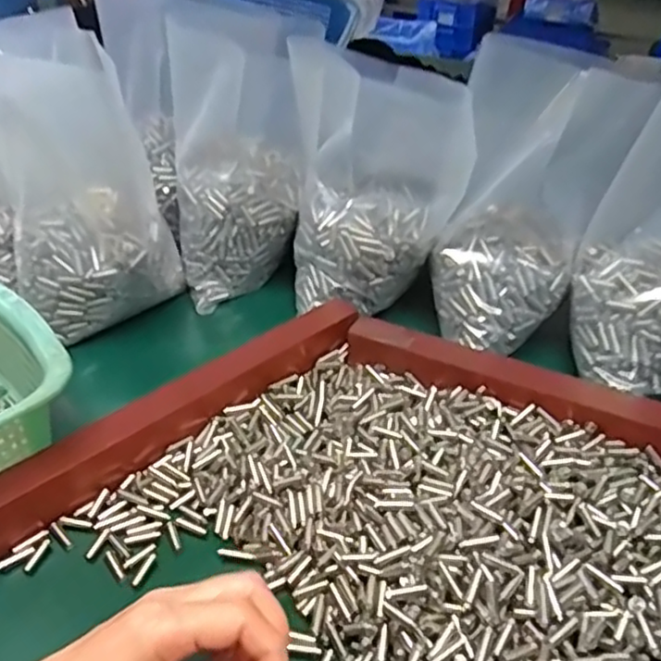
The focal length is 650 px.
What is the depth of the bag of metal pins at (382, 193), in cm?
53.1
